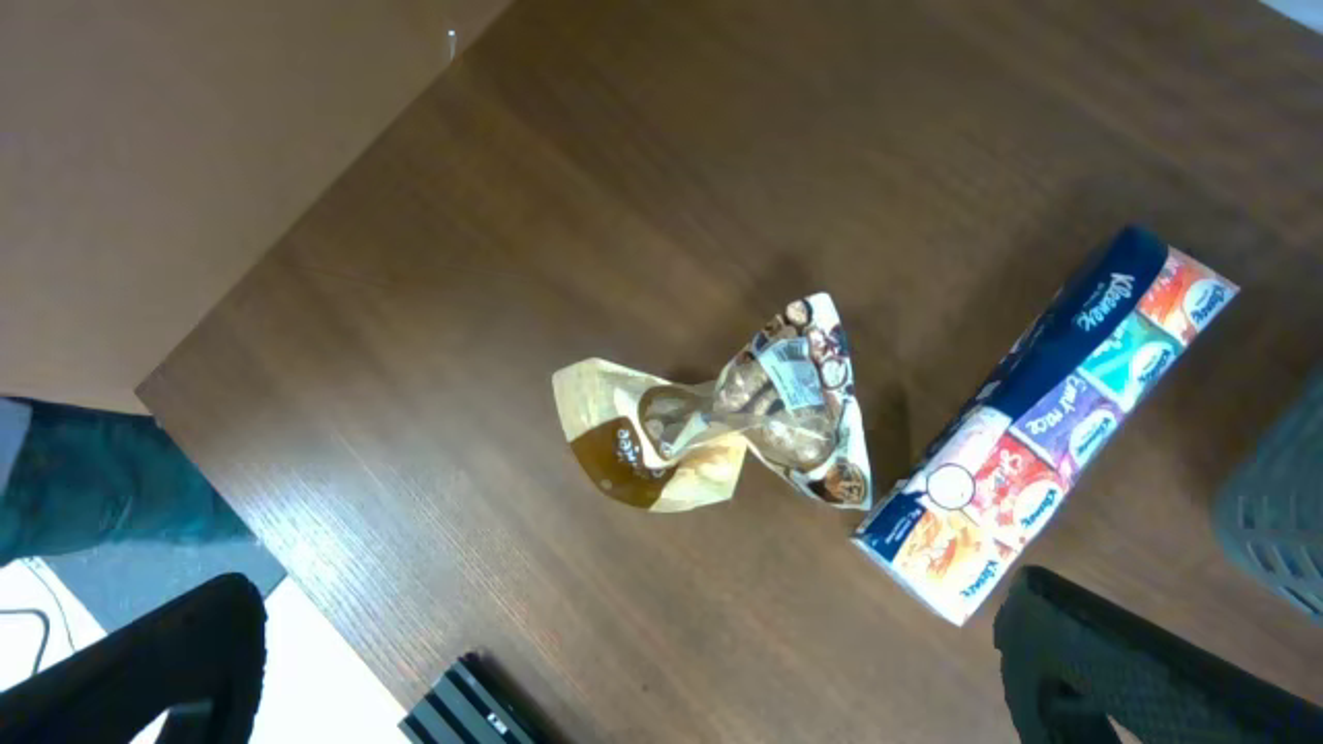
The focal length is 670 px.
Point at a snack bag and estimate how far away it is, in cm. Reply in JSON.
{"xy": [658, 435], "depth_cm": 44.2}
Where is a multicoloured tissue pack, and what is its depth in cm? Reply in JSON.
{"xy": [947, 530], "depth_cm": 39.7}
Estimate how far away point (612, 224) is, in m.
0.531
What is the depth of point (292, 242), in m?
0.566
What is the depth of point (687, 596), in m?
0.465
